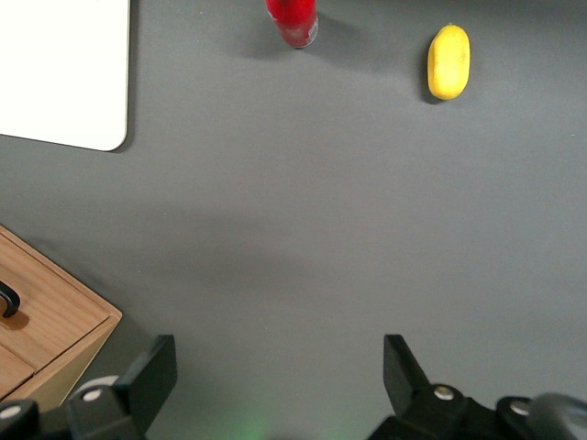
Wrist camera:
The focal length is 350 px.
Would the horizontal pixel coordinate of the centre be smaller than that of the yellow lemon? Yes
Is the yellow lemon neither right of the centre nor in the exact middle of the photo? No
